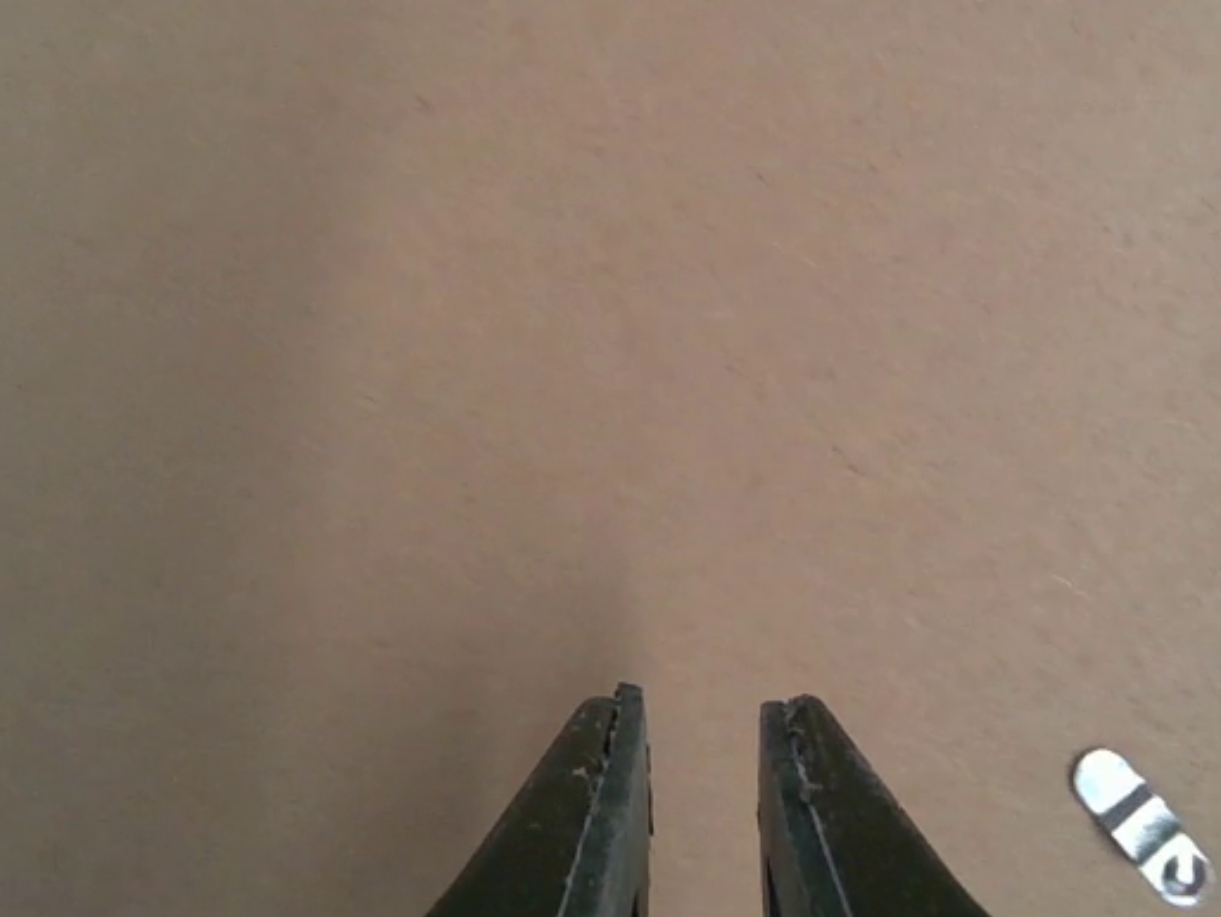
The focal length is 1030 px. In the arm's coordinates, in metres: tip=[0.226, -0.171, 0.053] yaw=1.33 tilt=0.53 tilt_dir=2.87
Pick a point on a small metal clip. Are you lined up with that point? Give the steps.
Small metal clip: at (1141, 825)
Where the gripper would land: (696, 675)
Offset right in the picture ≈ 0.058 m
Offset up in the picture ≈ -0.021 m
Picture right, in the arm's axes = (cos(yaw), sin(yaw)) = (cos(1.33), sin(1.33)) = (0.238, 0.971)
Picture up, in the arm's axes = (-sin(yaw), cos(yaw)) = (-0.971, 0.238)
Move = offset right × picture right + offset up × picture up = 0.058 × (0.238, 0.971) + (-0.021) × (-0.971, 0.238) = (0.034, 0.051) m
Goal = tip + move = (0.226, -0.171) + (0.034, 0.051) = (0.260, -0.120) m
Length of the move = √(0.034² + 0.051²) = 0.061 m
Lined up (within 0.02 m)? 0.061 ≥ 0.02, so no
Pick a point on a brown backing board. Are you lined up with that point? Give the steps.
Brown backing board: at (464, 267)
Where the gripper would land: (696, 675)
Offset right in the picture ≈ -0.031 m
Offset up in the picture ≈ 0.053 m
Picture right, in the arm's axes = (cos(yaw), sin(yaw)) = (cos(1.33), sin(1.33)) = (0.238, 0.971)
Picture up, in the arm's axes = (-sin(yaw), cos(yaw)) = (-0.971, 0.238)
Move = offset right × picture right + offset up × picture up = -0.031 × (0.238, 0.971) + 0.053 × (-0.971, 0.238) = (-0.059, -0.017) m
Goal = tip + move = (0.226, -0.171) + (-0.059, -0.017) = (0.167, -0.188) m
Length of the move = √((-0.059)² + (-0.017)²) = 0.061 m
Lined up (within 0.02 m)? 0.061 ≥ 0.02, so no
